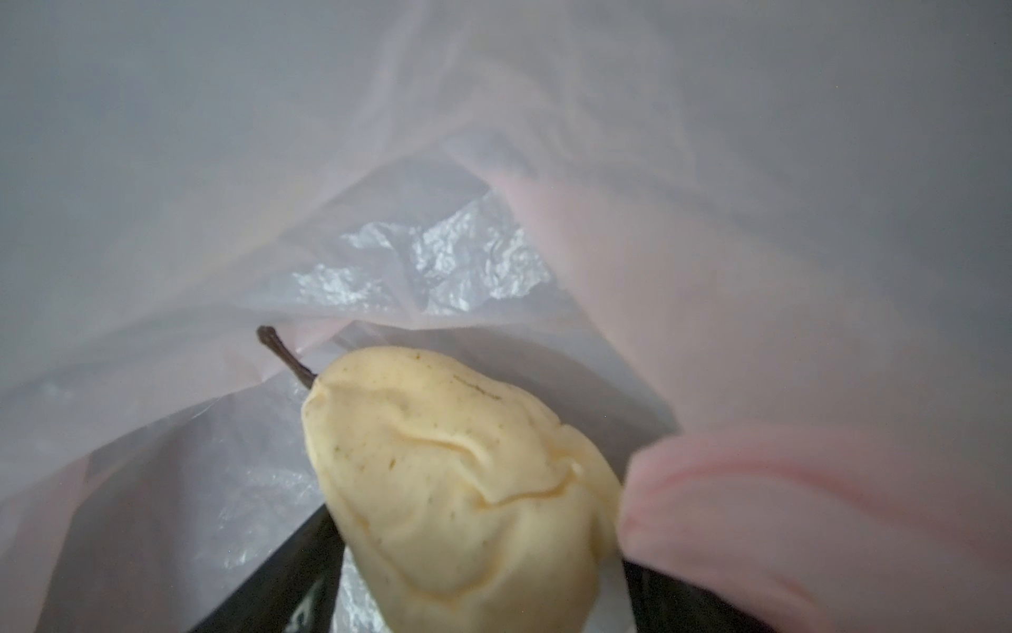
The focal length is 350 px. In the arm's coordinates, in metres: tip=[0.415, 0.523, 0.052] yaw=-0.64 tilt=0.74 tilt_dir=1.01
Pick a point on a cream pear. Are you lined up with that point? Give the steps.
Cream pear: at (460, 481)
Where the gripper would land if lowered vertically: (481, 518)
Offset right in the image: about -0.003 m
Offset up in the image: about 0.011 m
Image right, in the arm's axes = (cos(yaw), sin(yaw)) = (cos(-0.64), sin(-0.64)) = (0.802, -0.597)
Image up, in the arm's axes = (-sin(yaw), cos(yaw)) = (0.597, 0.802)
Move = offset right * image right + offset up * image up = -0.003 * (0.802, -0.597) + 0.011 * (0.597, 0.802) = (0.004, 0.011) m
Goal = tip + move = (0.415, 0.523) + (0.004, 0.011) = (0.419, 0.534) m
Distance to move = sqrt(0.004^2 + 0.011^2) = 0.012 m
Lined up (within 0.02 m)? 0.012 < 0.02, so yes
